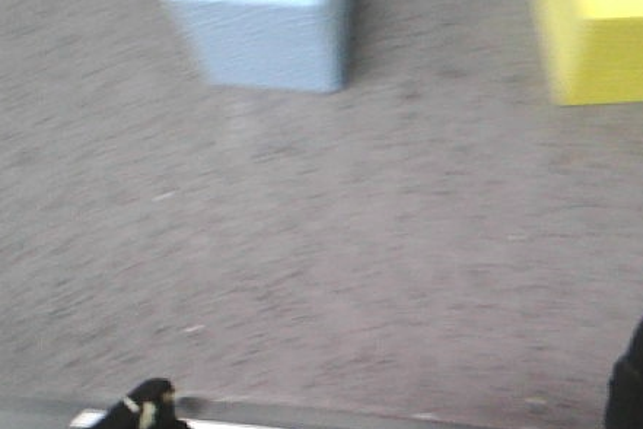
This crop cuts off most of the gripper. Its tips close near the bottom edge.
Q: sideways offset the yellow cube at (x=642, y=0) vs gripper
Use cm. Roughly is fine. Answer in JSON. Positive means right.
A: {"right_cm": 9}
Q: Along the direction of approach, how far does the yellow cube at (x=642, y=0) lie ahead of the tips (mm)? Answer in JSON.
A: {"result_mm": 184}
